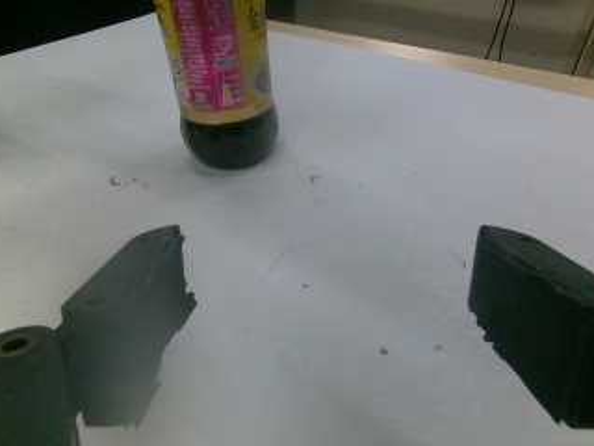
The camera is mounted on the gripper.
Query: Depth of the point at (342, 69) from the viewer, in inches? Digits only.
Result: 15.6
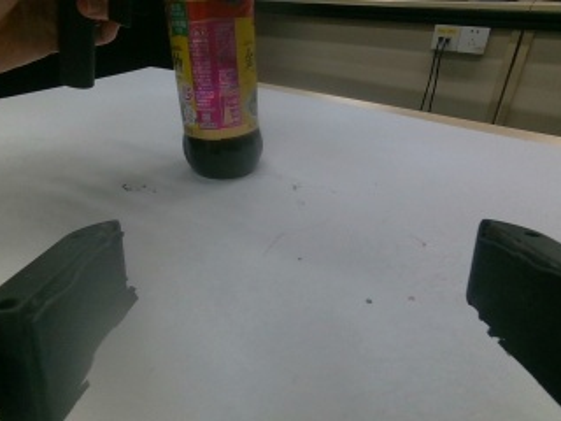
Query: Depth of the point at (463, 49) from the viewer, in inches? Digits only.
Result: 51.5
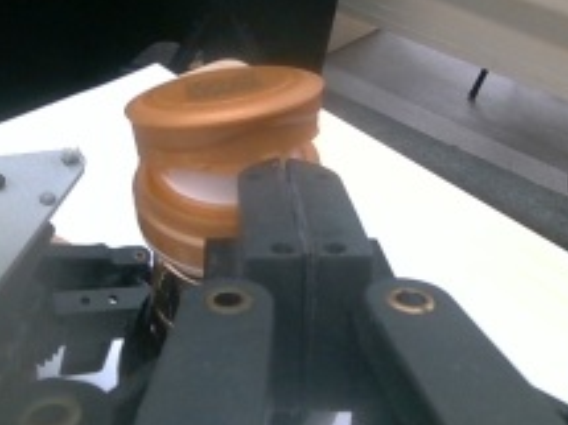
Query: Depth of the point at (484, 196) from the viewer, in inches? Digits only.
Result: 59.5
